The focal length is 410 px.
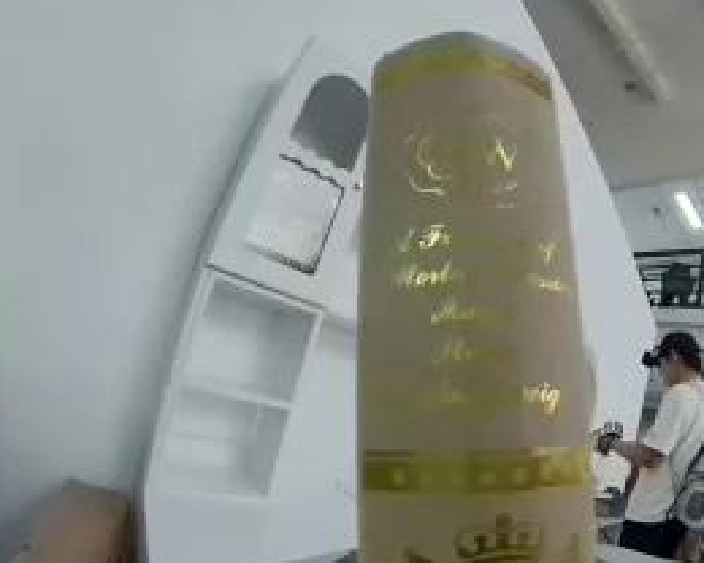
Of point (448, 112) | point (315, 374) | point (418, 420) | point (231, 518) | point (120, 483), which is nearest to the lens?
point (418, 420)

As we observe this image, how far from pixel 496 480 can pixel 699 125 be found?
574.5 centimetres

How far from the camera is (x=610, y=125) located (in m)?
4.537

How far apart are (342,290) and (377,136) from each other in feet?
3.872

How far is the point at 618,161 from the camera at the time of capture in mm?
4409

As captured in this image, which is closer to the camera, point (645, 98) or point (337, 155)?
point (337, 155)

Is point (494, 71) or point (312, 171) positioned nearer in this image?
point (494, 71)

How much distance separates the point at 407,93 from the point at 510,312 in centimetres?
6.4

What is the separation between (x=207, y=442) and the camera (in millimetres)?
1079

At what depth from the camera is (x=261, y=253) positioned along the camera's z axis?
935mm

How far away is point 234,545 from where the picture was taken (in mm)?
718

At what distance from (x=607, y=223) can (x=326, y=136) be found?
185.6 centimetres

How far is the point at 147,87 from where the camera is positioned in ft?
3.401

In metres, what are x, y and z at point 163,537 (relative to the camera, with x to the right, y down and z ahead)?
(-0.381, 0.460, 0.679)

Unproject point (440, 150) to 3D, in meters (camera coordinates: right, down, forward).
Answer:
(0.019, -0.031, 0.093)

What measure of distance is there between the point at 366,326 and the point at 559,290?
4.3cm

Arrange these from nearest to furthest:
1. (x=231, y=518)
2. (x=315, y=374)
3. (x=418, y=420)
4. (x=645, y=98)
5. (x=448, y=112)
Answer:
1. (x=418, y=420)
2. (x=448, y=112)
3. (x=231, y=518)
4. (x=315, y=374)
5. (x=645, y=98)

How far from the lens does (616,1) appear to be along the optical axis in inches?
141.44

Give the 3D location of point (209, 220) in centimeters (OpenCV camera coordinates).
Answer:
(-37.2, -16.3, 110.2)

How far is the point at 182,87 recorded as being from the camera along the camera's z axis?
1.077 m

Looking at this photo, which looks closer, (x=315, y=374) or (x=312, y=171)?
(x=312, y=171)

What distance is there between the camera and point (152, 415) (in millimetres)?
911

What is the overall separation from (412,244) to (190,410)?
113.2cm
